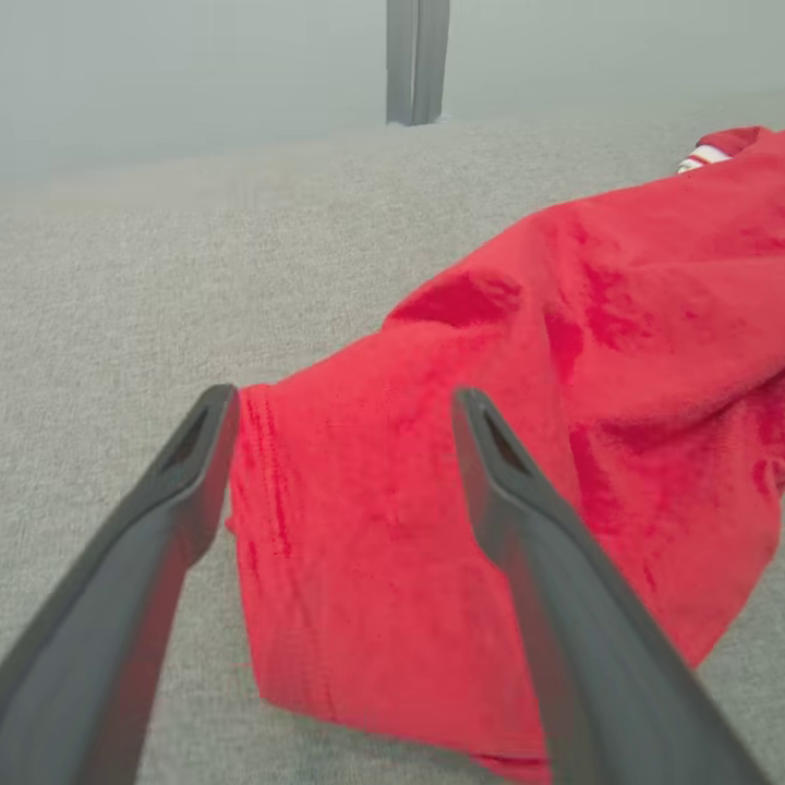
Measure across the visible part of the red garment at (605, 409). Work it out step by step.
Actual span ≈ 15.4 cm
Edge pixels: (482, 247), (746, 595)
Apparent span = √((746 - 482)² + (595 - 247)²) = 437 px
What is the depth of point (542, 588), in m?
0.07
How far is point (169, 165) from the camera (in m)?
0.40
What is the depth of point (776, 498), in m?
0.18
